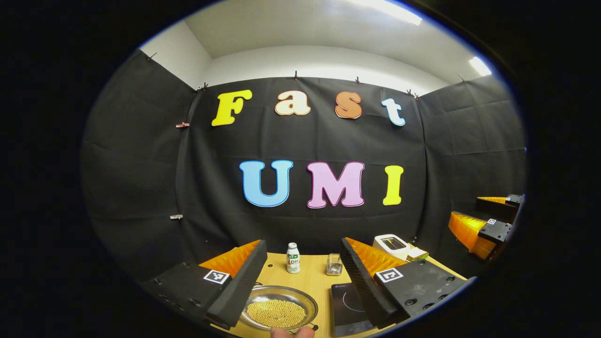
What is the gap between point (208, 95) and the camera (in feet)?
2.988

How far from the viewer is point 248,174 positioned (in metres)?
0.886

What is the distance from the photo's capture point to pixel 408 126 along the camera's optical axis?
91.2 cm

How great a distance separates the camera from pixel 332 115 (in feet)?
2.986

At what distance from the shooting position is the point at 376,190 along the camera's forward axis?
0.871 meters

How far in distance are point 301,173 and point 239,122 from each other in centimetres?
57.2

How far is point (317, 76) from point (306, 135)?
23.98 inches

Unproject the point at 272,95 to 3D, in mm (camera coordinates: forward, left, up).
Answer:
(915, 200, 614)

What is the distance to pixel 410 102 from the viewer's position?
931 mm

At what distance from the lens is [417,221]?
2.762 feet

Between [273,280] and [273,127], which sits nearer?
[273,280]

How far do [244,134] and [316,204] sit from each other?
679 mm

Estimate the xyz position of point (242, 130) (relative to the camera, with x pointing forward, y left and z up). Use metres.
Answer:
(0.896, 0.376, 0.310)

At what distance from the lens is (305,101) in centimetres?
91.5

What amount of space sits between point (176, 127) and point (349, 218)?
1405 mm

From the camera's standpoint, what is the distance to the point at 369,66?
102.4 centimetres

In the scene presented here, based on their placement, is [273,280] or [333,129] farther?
[333,129]

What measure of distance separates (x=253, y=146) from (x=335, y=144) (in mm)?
507

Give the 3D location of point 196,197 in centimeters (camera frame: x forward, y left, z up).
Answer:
(85.5, 73.0, -20.3)

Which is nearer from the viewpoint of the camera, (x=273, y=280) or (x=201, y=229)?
(x=273, y=280)

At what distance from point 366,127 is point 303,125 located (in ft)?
1.412
